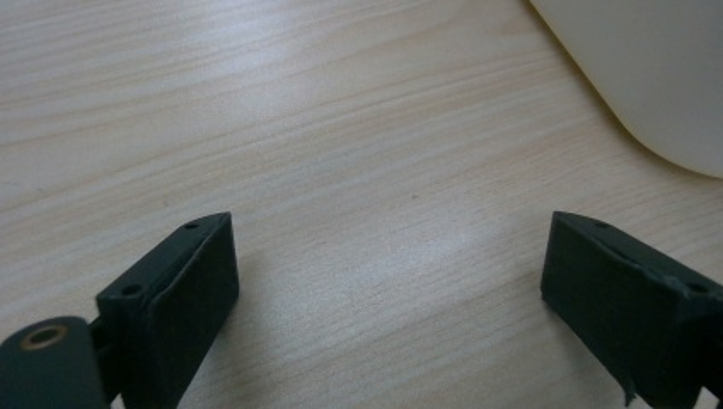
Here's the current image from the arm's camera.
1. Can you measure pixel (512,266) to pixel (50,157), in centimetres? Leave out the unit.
15.1
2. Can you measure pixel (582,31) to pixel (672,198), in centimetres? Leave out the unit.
6.9
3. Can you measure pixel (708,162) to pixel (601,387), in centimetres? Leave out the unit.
8.4
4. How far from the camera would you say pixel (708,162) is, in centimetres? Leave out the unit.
11.9
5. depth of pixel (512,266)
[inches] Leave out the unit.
4.2
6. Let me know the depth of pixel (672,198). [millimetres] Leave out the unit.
117
